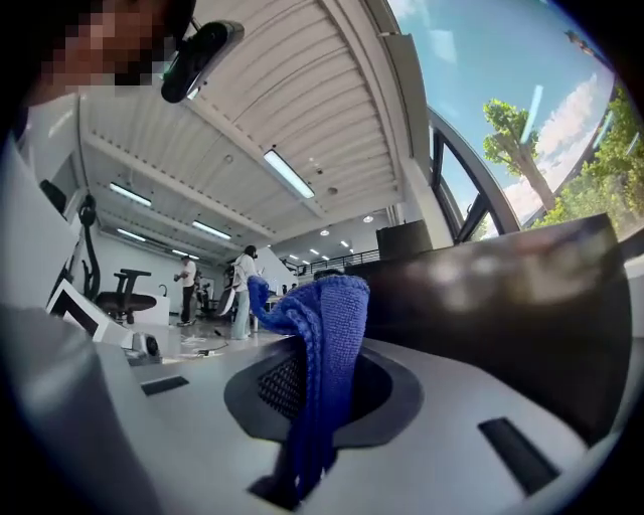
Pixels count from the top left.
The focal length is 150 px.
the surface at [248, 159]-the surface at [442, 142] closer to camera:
surface at [442, 142]
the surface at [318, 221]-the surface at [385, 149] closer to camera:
surface at [385, 149]
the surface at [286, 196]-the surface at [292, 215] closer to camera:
surface at [286, 196]
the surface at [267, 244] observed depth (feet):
16.5
